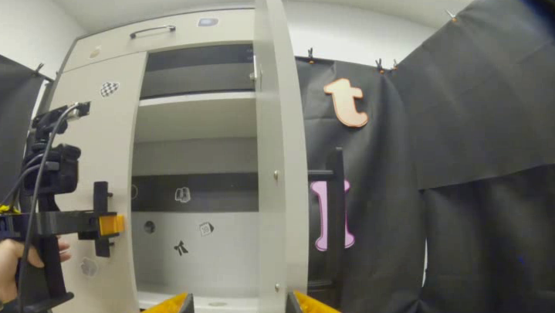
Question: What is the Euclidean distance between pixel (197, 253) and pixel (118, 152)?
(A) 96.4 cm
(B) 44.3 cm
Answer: B

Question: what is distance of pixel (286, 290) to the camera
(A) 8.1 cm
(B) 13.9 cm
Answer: B

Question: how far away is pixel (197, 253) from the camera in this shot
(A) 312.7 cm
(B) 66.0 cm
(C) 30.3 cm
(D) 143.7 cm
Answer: B

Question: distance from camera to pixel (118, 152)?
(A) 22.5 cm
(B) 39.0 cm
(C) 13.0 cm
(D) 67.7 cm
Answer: B

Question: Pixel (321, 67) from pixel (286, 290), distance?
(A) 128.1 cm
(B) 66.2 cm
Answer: A

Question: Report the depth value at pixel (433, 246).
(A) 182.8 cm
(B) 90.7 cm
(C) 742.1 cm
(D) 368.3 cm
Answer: B

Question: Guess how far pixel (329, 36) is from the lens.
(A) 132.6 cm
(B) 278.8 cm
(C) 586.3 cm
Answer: A

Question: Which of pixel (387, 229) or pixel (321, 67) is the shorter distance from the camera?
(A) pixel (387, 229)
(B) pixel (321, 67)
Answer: A

